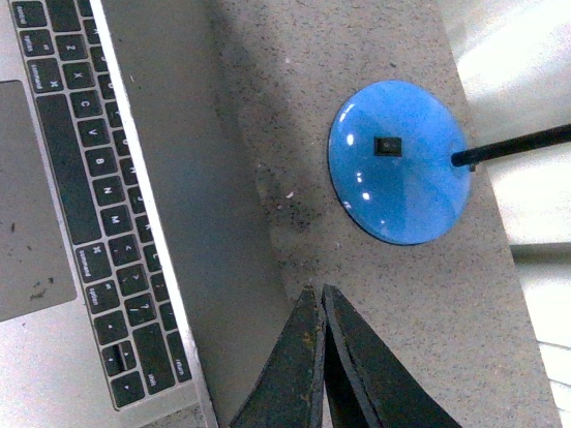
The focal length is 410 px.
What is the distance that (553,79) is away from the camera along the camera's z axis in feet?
1.099

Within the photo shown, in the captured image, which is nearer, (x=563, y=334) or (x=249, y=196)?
(x=249, y=196)

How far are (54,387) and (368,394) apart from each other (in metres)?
0.227

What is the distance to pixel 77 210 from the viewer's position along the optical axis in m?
0.245

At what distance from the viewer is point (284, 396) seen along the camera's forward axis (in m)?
0.065

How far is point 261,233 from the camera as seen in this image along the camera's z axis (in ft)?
0.885

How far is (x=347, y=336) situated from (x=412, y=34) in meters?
0.373

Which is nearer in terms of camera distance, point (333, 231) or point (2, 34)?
point (2, 34)

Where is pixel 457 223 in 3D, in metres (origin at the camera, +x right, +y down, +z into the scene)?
(0.154, 0.009, 0.372)

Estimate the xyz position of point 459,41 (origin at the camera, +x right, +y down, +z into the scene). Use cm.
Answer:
(17.2, -17.1, 40.6)

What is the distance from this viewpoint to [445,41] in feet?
1.304

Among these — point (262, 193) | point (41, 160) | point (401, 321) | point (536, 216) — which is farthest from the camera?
point (536, 216)

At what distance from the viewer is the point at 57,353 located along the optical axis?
0.760ft

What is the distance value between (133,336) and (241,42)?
8.74 inches

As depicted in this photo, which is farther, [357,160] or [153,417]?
[357,160]

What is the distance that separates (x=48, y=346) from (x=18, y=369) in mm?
18

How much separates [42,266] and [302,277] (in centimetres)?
16.9

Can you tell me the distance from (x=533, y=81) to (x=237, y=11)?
9.95 inches

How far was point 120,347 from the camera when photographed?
0.245 metres

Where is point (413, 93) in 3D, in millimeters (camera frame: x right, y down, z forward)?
(109, -103, 351)

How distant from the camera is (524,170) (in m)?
0.371

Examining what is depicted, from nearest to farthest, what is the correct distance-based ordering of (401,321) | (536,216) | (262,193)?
1. (262,193)
2. (401,321)
3. (536,216)

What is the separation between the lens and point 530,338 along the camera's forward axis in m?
0.388
